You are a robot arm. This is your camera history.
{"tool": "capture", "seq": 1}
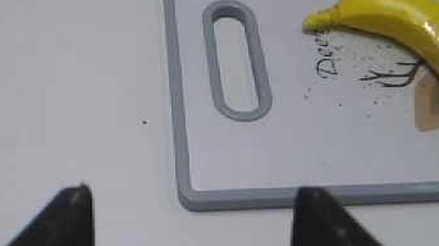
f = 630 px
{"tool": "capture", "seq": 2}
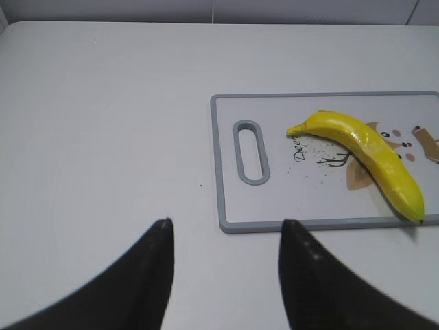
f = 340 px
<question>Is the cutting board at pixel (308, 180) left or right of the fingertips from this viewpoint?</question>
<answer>right</answer>
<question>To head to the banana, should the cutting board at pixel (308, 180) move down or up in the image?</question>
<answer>up</answer>
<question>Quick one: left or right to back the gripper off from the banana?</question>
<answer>left</answer>
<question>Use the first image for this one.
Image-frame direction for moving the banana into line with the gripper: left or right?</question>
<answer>left</answer>
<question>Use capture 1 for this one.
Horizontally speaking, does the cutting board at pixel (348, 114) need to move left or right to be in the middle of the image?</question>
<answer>left</answer>
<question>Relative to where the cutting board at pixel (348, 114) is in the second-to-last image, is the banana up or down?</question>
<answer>up</answer>
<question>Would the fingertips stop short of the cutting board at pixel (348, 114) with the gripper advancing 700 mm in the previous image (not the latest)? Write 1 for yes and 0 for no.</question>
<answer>0</answer>
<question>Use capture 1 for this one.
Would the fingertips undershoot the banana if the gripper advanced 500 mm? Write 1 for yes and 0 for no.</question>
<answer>0</answer>
